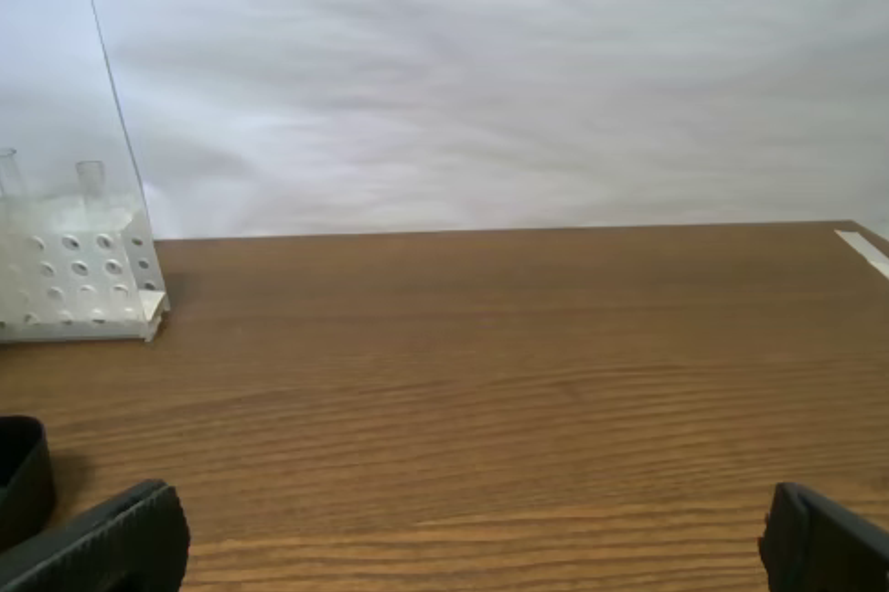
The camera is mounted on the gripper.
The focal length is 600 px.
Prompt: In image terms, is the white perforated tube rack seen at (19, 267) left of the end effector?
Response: yes

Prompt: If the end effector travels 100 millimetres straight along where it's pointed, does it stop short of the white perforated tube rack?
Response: yes

